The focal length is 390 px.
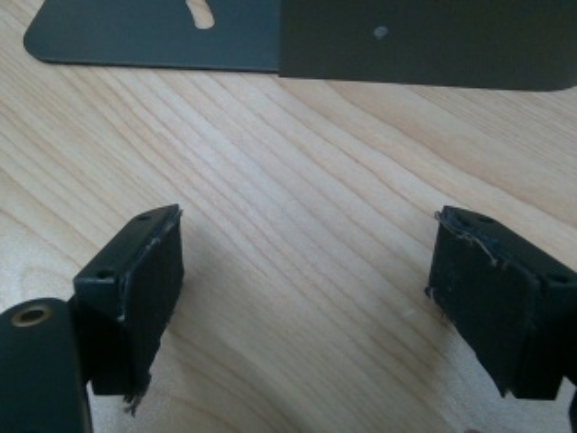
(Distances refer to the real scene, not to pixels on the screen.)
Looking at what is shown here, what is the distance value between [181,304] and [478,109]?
0.118 metres

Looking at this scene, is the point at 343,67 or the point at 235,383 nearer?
the point at 235,383

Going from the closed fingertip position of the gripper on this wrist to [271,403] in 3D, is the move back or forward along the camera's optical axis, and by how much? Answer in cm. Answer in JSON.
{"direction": "back", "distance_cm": 2.1}

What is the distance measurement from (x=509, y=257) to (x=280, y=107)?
91mm

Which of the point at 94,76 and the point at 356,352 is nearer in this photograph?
the point at 356,352

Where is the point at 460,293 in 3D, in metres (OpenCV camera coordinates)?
(0.035, 0.016, 0.081)

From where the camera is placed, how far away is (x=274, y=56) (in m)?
0.147

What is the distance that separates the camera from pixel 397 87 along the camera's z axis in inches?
5.64

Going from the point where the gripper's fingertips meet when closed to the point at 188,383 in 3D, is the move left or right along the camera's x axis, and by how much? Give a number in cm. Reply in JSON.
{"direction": "left", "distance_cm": 2.7}

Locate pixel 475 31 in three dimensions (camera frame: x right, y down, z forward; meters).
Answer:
(0.059, -0.059, 0.127)

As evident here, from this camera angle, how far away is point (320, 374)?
0.095 m

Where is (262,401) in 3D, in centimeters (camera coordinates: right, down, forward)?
(-0.6, 4.3, 9.1)

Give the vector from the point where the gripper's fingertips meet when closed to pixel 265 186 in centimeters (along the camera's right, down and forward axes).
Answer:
(-1.0, -1.6, 0.8)

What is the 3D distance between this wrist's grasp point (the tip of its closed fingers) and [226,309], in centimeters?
2.8

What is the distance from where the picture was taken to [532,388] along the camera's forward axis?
0.065 metres

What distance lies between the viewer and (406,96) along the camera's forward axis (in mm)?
141

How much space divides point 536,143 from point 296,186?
0.268 feet

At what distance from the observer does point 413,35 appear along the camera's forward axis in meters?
0.129

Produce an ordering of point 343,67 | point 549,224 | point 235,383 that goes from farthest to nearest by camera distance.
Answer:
point 343,67
point 549,224
point 235,383

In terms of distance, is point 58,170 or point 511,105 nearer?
point 58,170

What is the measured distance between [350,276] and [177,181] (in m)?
0.059

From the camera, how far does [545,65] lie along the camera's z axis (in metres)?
0.137

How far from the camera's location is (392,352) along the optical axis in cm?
9.8

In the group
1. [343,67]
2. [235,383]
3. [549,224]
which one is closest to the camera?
[235,383]

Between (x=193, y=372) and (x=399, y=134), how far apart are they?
3.80 inches

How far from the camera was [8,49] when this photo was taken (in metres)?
0.147

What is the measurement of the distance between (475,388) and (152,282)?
7.9cm
